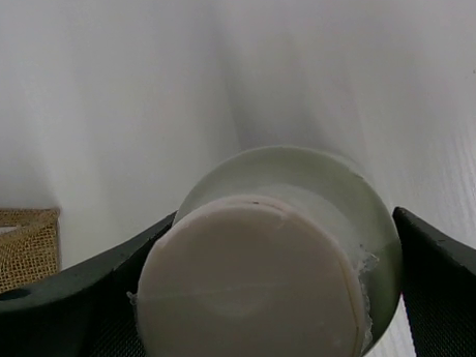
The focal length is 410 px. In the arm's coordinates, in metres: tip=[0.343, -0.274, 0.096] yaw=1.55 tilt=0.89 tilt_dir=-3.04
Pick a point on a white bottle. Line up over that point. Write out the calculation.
White bottle: at (271, 283)
Spot straight below the gripper: (289, 217)
Gap right in the image ≈ 0.009 m (as if seen from straight overhead; perspective puts the point's pixel left of the landing spot)
Gap up in the image ≈ -0.003 m
Image right, in the arm's axes = (cos(yaw), sin(yaw)) = (cos(1.55), sin(1.55)) = (0.021, 1.000)
Image up, in the arm's axes = (-sin(yaw), cos(yaw)) = (-1.000, 0.021)
Move = gap right × image right + gap up × image up = 0.009 × (0.021, 1.000) + (-0.003) × (-1.000, 0.021) = (0.003, 0.009) m
Goal = tip + move = (0.343, -0.274) + (0.003, 0.009) = (0.346, -0.265) m
Length of the move = √(0.003² + 0.009²) = 0.009 m
Lined up to begin with (within 0.02 m)? 0.009 < 0.02, so yes
